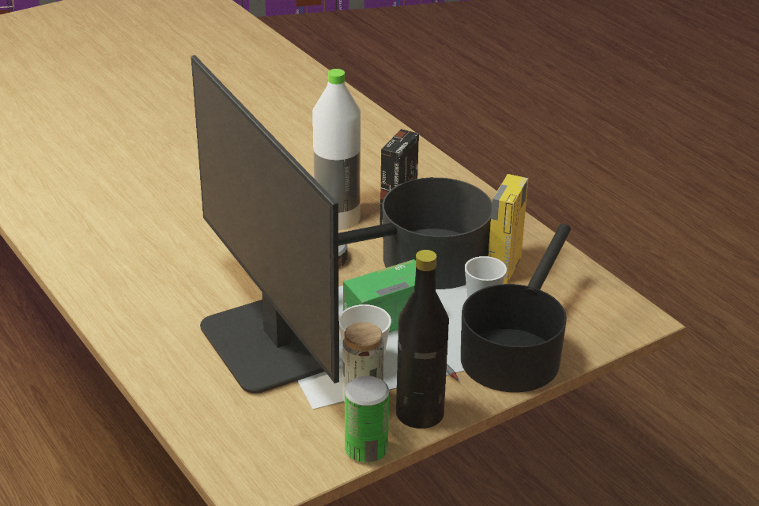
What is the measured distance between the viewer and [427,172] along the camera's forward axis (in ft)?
8.76

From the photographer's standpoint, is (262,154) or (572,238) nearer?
(262,154)

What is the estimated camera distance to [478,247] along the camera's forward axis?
91.22 inches

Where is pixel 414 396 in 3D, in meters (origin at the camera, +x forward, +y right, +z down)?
(1.998, 0.054, 0.220)

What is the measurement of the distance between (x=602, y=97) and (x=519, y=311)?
223.3 centimetres

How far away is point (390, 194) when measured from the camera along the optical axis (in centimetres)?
238.7

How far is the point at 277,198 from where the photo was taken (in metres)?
1.95

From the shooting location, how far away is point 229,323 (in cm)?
222.7

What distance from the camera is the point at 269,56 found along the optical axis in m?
3.10

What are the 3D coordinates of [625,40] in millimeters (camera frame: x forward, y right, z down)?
(4663, 879, -758)

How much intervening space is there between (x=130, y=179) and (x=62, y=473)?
2.239ft

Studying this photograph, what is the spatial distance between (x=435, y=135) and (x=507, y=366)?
207.8 cm

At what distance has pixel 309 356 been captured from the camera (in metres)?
2.16

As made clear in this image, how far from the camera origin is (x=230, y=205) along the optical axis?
2.16 metres

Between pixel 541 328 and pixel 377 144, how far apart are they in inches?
28.34

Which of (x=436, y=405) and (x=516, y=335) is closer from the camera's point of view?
(x=436, y=405)
